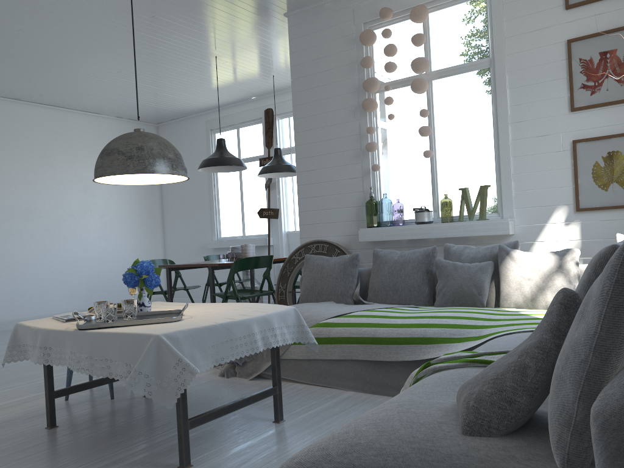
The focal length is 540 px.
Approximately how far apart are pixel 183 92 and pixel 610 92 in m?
6.55

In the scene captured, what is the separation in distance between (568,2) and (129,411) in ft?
15.2

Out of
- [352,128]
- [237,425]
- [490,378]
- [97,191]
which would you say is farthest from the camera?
[97,191]

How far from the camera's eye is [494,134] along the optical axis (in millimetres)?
4828

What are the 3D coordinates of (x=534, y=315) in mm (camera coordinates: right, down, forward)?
(1490, 480, 3623)

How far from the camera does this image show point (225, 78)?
8.23 meters

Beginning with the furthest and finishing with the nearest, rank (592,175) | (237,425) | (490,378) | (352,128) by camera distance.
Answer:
1. (352,128)
2. (592,175)
3. (237,425)
4. (490,378)

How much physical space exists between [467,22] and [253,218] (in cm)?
556

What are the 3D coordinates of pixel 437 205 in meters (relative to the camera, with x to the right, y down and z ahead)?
(1.20, -0.37, 5.17)

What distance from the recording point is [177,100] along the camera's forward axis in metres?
9.34

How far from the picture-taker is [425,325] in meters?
3.80

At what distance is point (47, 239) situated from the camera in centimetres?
908

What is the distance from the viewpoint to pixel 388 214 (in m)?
11.4

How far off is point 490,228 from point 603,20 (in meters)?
1.84

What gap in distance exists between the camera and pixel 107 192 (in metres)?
10.0

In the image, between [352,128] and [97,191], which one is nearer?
[352,128]

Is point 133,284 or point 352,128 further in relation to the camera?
point 352,128

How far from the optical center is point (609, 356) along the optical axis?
120cm

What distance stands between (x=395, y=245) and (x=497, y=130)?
1.44 metres

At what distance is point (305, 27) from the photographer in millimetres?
5911

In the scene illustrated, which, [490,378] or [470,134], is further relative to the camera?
[470,134]

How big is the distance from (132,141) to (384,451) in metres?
2.49

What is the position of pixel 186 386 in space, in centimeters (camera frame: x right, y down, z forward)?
(-64, 72, 273)
